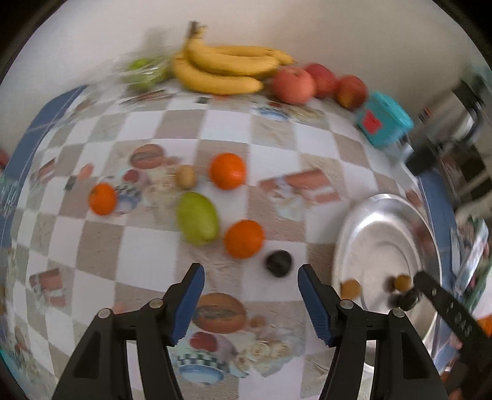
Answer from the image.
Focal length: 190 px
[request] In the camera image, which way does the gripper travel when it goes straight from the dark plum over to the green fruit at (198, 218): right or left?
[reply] left
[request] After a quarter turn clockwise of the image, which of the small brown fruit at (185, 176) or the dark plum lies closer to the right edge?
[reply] the small brown fruit
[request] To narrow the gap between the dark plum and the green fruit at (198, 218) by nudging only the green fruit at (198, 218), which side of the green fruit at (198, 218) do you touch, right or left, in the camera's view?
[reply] left
